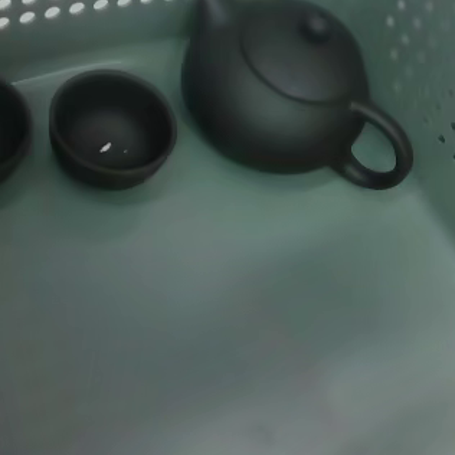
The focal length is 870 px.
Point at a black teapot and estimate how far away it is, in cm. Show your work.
Pixel: (274, 68)
Edge pixels: (288, 171), (315, 6)
Size in the image = sqrt((315 - 288)^2 + (171 - 6)^2) = 167 px
True size: about 6.9 cm
Depth = focal length * true size / size in the image = 870 * 6.9 / 167 = 35.9 cm
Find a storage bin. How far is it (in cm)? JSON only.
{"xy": [222, 318], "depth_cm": 31.7}
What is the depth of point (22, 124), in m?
0.312
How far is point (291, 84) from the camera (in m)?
0.336
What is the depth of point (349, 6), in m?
0.381
